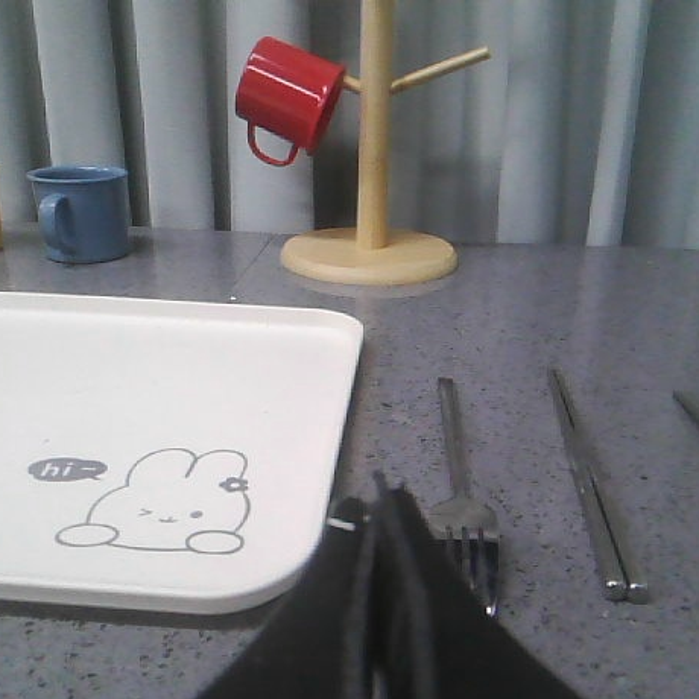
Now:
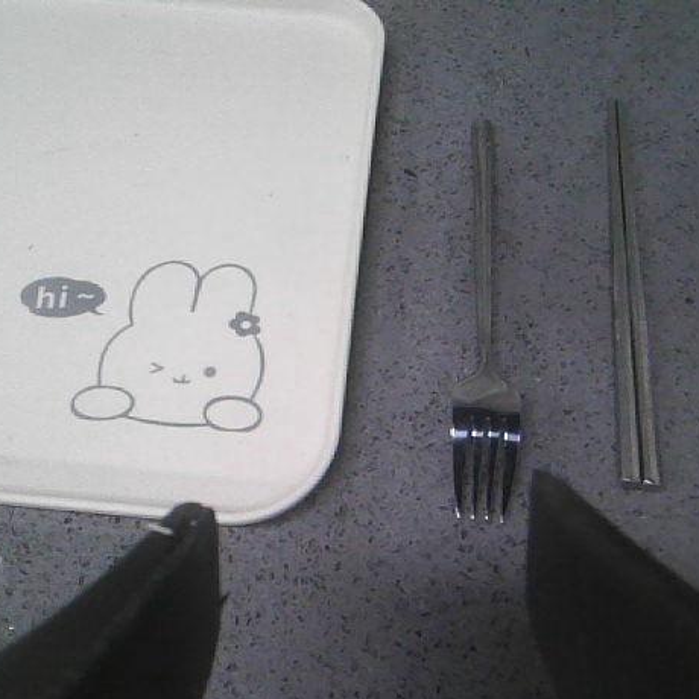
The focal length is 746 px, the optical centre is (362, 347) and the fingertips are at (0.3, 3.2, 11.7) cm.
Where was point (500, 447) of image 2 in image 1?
[480, 550]
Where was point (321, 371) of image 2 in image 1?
[304, 513]
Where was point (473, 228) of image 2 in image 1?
[443, 433]
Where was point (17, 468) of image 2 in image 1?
out of view
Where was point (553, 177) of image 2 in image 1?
[508, 408]
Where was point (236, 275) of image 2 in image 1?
[229, 456]
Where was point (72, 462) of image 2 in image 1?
[46, 576]
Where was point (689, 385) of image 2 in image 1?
[659, 530]
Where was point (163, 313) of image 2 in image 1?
[158, 479]
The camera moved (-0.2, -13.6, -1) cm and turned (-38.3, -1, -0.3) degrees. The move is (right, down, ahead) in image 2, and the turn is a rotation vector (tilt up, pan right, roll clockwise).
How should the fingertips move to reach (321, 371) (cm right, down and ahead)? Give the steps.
Match in image 1: (304, 513)
Lens distortion: small
Without the rotation = (304, 513) rotated by (38.3, 1, 0.3) degrees = (314, -13)
Parallax in y = -13 - 371 = -384 px
Pixels from centre = -13 - 347 = -360 px
Depth = (focal length × move down - pixels from centre × move ahead) / parallax = (746 × (-13.6) - (-360) × (-1)) / (-384) = (-10145.6 - 360) / (-384) = -10505.6 / (-384) = 27.4 cm
Right of the camera = (x - centre x) × depth / focal length = (321 - 362) × 27.4 / 746 = -1.5 cm
Down from the camera = (y - centre y) × depth / focal length = (371 - 347) × 27.4 / 746 = 0.9 cm
Offset = (right, down, depth) - fingertips = (-1.5, 0.9, 27.4) - (0.3, 3.2, 11.7) = (-1.8, -2.3, 15.7) cm
If I closed now, would that point be between the fingertips? no
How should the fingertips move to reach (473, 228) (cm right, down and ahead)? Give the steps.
Match in image 1: (443, 433)
Lens distortion: small
Without the rotation = (443, 433) rotated by (38.3, 1, 0.3) degrees = (472, -114)
Parallax in y = -114 - 228 = -342 px
Pixels from centre = -114 - 347 = -461 px
Depth = (focal length × move down - pixels from centre × move ahead) / parallax = (746 × (-13.6) - (-461) × (-1)) / (-342) = (-10145.6 - 461) / (-342) = -10606.6 / (-342) = 31.0 cm
Right of the camera = (x - centre x) × depth / focal length = (473 - 362) × 31.0 / 746 = 4.6 cm
Down from the camera = (y - centre y) × depth / focal length = (228 - 347) × 31.0 / 746 = -4.9 cm
Offset = (right, down, depth) - fingertips = (4.6, -4.9, 31.0) - (0.3, 3.2, 11.7) = (4.3, -8.1, 19.3) cm
If I closed now, would that point be between the fingertips? no
